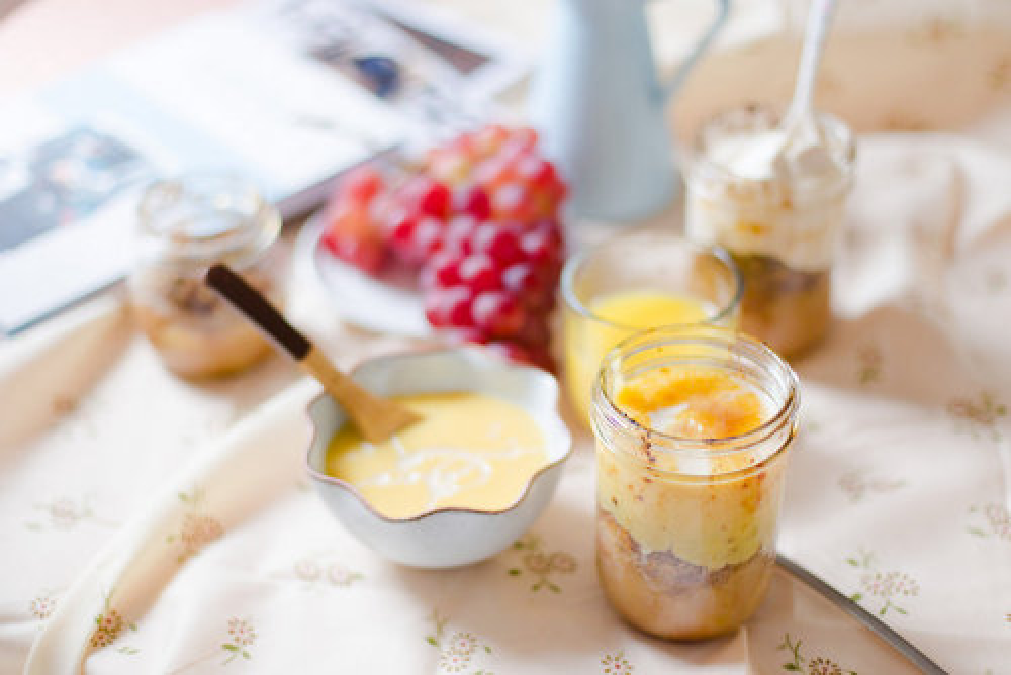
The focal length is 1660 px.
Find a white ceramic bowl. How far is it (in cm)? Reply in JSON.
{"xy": [443, 524], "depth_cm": 60.3}
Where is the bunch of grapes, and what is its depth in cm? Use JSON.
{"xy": [466, 237], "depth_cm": 73.6}
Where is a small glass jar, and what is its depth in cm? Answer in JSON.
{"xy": [690, 475], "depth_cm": 56.9}
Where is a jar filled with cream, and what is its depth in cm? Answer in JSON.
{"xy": [773, 217], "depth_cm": 69.5}
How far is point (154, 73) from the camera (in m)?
0.895
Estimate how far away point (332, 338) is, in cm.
76.2
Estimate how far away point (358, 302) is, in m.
0.770
